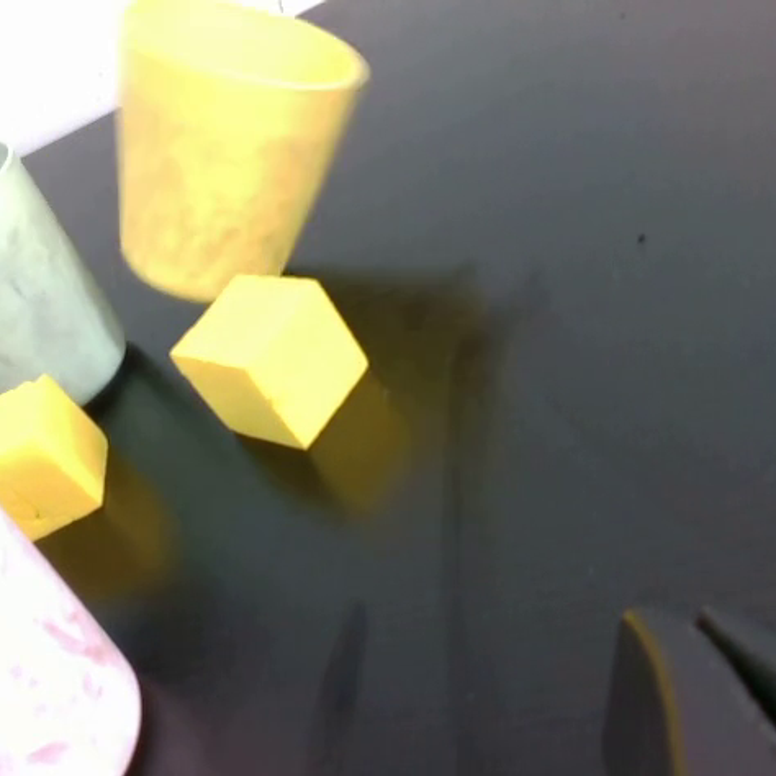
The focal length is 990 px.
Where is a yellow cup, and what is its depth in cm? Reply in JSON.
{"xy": [238, 99], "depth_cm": 23.9}
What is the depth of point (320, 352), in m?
0.239
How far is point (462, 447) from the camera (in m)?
0.218
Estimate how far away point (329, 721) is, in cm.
18.9
